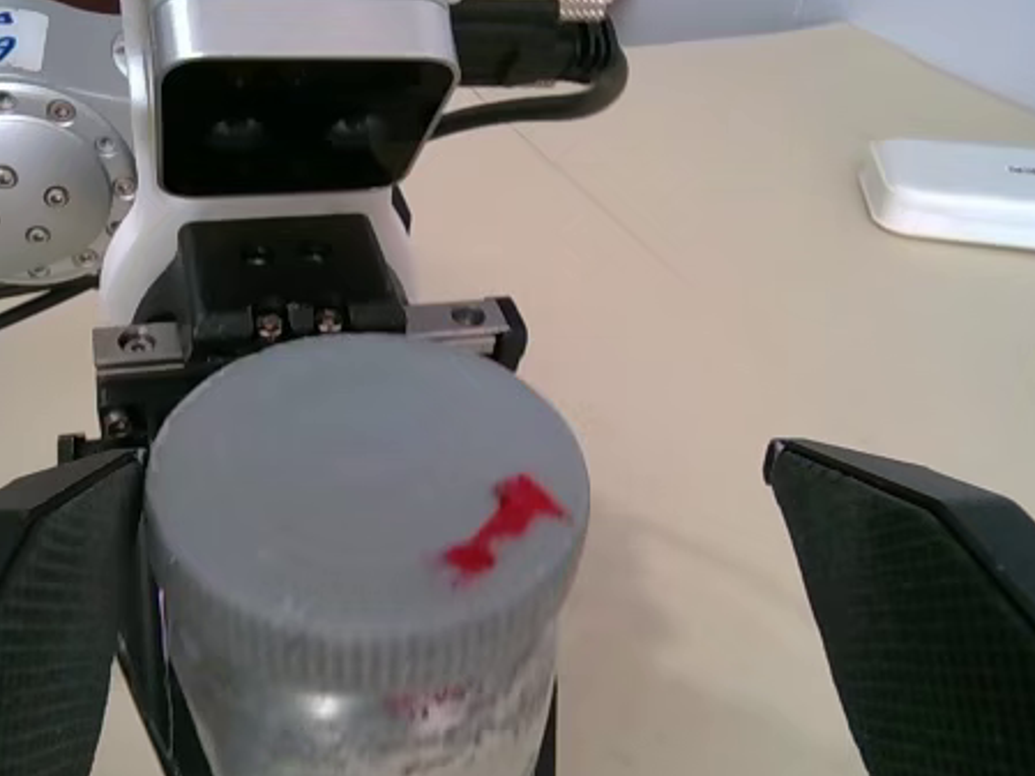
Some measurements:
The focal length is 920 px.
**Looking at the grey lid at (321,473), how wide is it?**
4.3 centimetres wide.

